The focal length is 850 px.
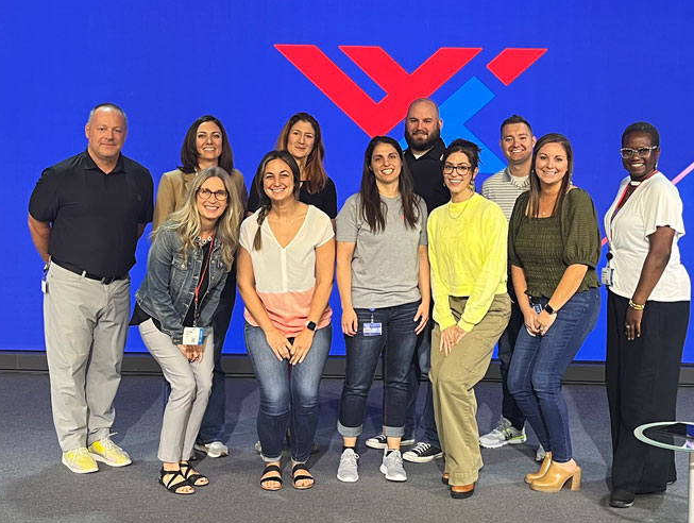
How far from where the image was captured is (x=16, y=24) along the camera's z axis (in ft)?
17.8

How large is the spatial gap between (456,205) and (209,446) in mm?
1584

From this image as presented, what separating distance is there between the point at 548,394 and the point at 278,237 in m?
1.26

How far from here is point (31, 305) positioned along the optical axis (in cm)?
562

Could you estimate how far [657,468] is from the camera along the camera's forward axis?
11.1 feet

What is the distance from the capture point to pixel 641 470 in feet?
10.9

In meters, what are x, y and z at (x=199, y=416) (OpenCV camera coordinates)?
(-0.62, 0.65, 3.55)

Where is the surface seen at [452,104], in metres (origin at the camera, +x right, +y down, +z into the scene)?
(0.67, -1.00, 5.44)

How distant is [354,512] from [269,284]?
96 cm

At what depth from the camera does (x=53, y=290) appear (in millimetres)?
3678

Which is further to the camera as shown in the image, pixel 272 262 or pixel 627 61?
pixel 627 61

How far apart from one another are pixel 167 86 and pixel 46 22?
33.6 inches

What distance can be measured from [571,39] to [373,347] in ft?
9.20

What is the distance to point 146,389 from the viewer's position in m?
5.18

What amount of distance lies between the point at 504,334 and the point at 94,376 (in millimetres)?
1903

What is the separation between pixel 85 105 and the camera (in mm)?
5476

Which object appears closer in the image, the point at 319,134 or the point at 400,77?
the point at 319,134

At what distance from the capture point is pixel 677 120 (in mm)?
5371

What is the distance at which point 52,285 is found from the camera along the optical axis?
3684 millimetres

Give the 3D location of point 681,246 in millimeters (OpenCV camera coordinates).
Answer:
(2123, -98, 5392)

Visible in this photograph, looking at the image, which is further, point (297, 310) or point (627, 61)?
point (627, 61)
